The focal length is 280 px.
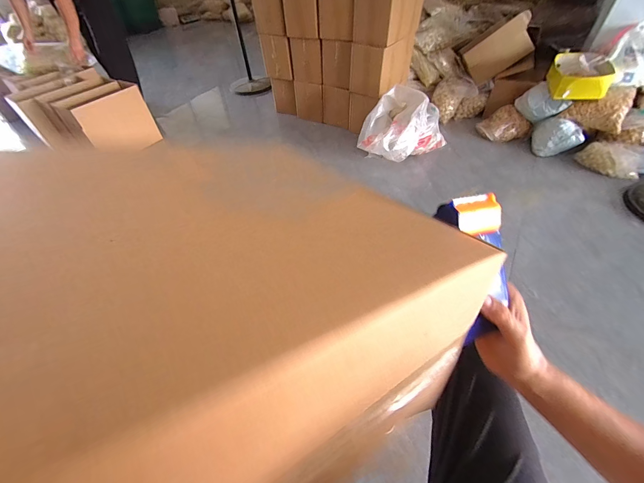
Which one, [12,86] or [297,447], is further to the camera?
[12,86]

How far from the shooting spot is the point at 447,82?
1846 mm

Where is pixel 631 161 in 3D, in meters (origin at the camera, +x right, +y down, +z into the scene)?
(1.490, -0.384, 1.369)

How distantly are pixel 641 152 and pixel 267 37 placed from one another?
2051 millimetres

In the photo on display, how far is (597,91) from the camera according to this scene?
1.387 metres

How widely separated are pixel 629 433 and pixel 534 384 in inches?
3.64

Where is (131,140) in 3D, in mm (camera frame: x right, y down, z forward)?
(-1112, -588, 1661)

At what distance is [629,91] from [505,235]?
1076 millimetres

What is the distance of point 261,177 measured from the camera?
4.877 feet

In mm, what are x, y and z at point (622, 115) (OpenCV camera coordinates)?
(1505, -632, 1426)

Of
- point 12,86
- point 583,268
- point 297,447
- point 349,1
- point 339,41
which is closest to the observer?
point 297,447

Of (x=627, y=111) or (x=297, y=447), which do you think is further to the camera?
(x=627, y=111)

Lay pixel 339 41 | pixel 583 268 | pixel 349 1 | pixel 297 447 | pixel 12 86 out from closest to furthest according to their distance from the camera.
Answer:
pixel 297 447
pixel 583 268
pixel 349 1
pixel 339 41
pixel 12 86

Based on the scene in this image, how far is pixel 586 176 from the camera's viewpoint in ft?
4.705

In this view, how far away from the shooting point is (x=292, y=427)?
81.3cm

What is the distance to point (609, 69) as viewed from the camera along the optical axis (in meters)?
1.380

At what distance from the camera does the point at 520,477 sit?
1.349 feet

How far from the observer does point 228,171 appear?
1508mm

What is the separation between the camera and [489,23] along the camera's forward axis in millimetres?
1888

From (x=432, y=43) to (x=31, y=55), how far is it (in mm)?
2499

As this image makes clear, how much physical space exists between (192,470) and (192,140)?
5.642 feet

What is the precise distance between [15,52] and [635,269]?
10.945 ft

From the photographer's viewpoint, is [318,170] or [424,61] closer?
[318,170]
